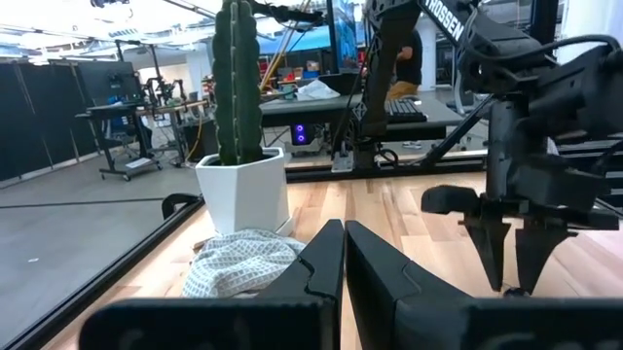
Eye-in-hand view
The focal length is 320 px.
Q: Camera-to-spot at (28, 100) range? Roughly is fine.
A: roughly 3.4 metres
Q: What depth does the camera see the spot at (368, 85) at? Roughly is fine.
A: roughly 0.6 metres
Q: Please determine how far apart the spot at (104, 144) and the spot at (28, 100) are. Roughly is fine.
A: roughly 0.9 metres
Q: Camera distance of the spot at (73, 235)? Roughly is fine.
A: roughly 2.3 metres
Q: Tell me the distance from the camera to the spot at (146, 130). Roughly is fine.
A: roughly 3.7 metres
